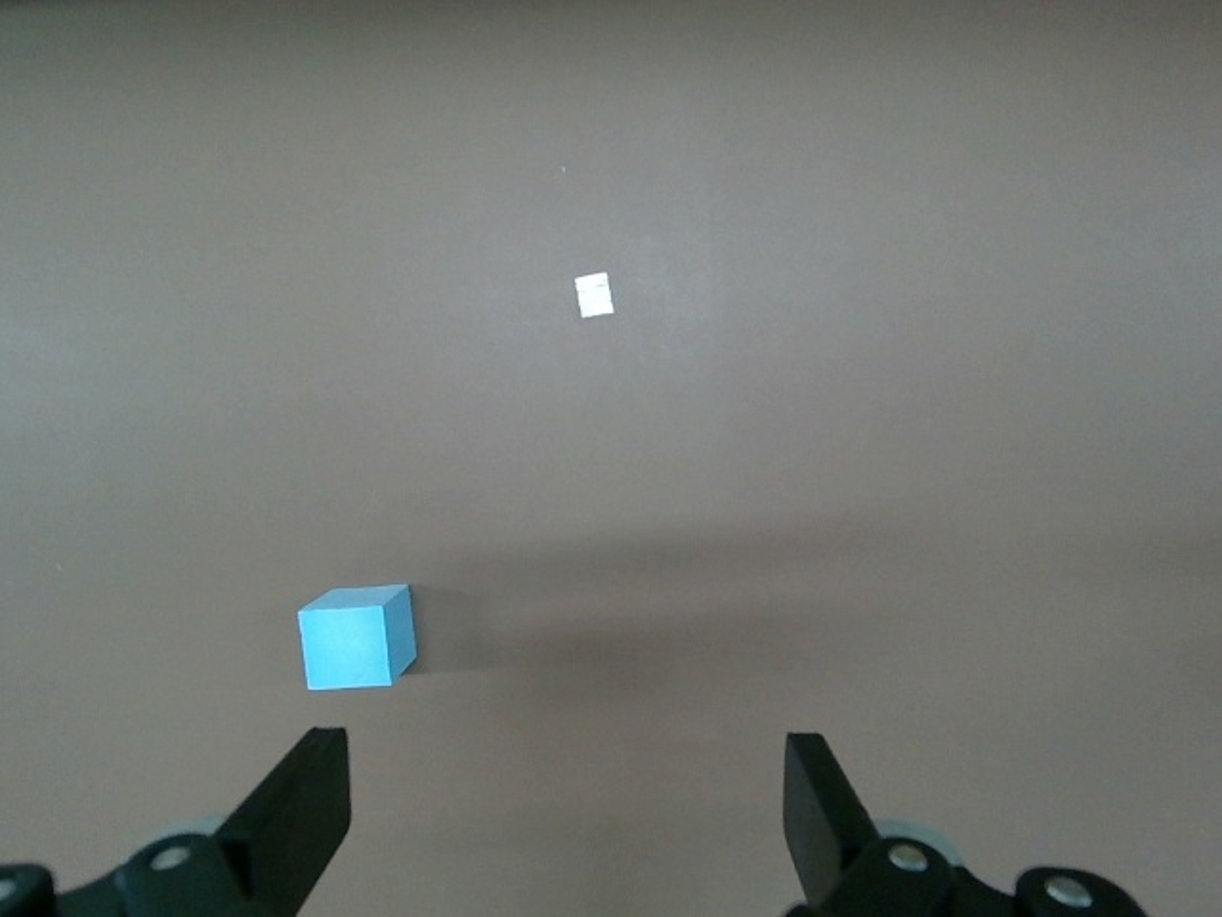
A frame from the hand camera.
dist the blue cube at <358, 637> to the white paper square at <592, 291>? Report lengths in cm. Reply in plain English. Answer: Roughly 29.9 cm.
